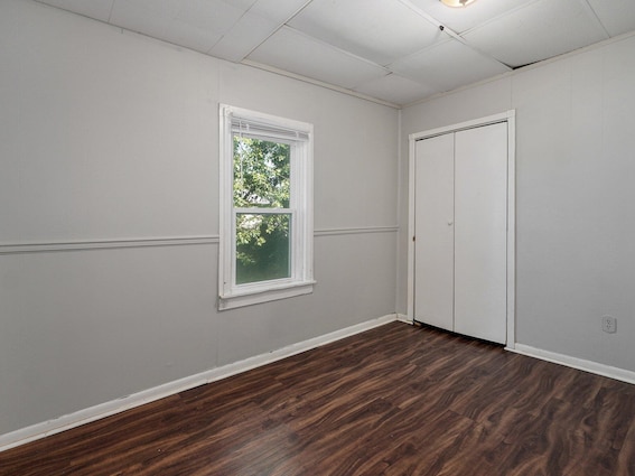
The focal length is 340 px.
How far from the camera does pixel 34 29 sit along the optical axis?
187 centimetres

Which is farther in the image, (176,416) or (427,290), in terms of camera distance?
(427,290)

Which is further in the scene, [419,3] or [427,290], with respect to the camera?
[427,290]

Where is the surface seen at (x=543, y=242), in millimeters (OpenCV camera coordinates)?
(1965, 39, 3040)

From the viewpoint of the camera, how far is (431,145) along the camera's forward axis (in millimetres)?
3802

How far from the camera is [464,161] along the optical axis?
139 inches

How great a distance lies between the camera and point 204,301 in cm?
257

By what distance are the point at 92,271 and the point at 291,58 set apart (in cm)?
218

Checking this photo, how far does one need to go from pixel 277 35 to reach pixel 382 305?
292 centimetres

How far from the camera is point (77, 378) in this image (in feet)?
6.69

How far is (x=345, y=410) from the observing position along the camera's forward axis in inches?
87.5

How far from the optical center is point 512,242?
3219 mm

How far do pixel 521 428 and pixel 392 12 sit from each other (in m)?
2.68

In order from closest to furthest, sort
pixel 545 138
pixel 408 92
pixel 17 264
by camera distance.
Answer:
pixel 17 264, pixel 545 138, pixel 408 92

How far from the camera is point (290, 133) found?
3030 mm

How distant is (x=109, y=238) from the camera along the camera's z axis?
215 cm

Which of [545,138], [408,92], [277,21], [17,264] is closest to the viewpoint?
[17,264]

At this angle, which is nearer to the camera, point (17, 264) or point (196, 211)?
point (17, 264)

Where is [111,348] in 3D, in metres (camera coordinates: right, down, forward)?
(-1.34, 0.72, 2.16)

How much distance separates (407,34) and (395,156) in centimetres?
172

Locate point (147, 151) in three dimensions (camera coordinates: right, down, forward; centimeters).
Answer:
(-117, -59, 228)

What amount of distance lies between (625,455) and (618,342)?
3.69 feet

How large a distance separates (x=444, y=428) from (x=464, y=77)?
2979 millimetres
